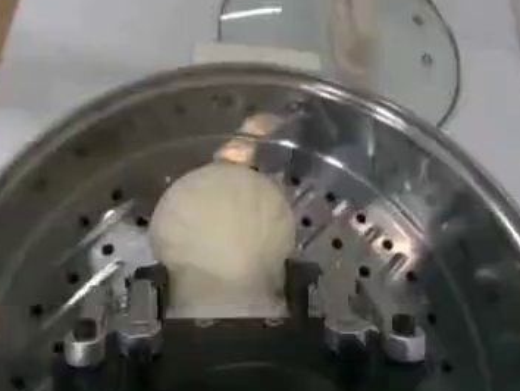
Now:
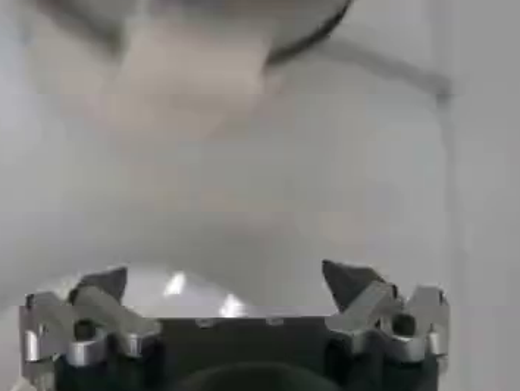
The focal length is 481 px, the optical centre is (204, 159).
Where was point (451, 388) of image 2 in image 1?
out of view
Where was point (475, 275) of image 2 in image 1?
out of view
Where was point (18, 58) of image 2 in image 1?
out of view
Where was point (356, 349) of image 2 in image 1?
on the gripper
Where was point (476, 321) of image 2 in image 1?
out of view
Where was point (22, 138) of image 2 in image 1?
out of view
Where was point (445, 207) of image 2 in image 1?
out of view
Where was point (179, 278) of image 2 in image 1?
out of view
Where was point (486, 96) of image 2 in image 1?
out of view
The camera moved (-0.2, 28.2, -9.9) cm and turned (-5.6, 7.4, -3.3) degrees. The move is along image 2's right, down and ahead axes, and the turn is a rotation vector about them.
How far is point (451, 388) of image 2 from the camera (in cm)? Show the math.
Match in image 1: out of view, so can't triangulate
Depth ~ 43.9 cm
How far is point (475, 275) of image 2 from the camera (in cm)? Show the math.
Match in image 1: out of view, so can't triangulate
Depth ~ 48.6 cm
